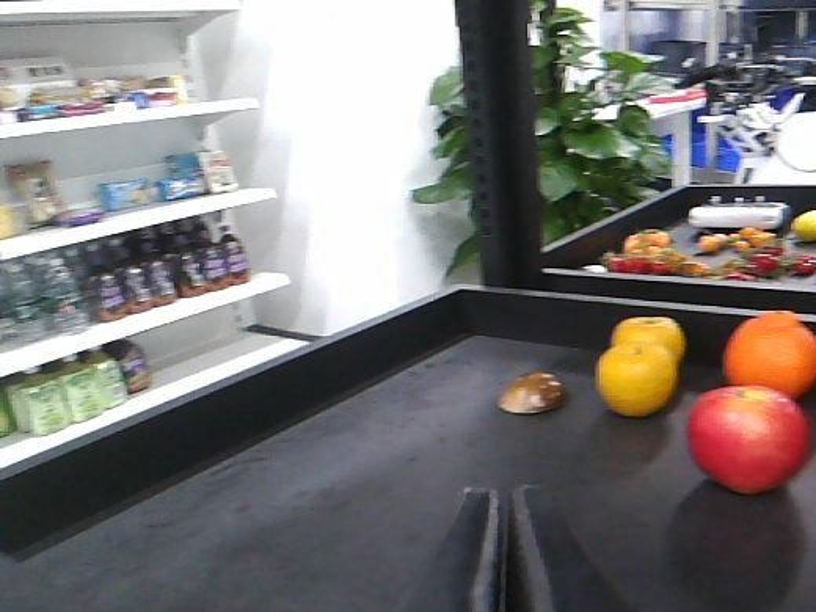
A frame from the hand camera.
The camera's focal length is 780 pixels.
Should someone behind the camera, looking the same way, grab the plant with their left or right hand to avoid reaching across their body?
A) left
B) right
B
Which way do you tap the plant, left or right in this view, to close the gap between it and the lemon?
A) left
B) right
B
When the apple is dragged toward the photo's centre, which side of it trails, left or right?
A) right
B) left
A
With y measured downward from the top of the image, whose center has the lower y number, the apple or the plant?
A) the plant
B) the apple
A
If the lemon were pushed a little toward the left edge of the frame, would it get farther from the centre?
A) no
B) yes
A
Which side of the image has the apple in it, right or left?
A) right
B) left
A
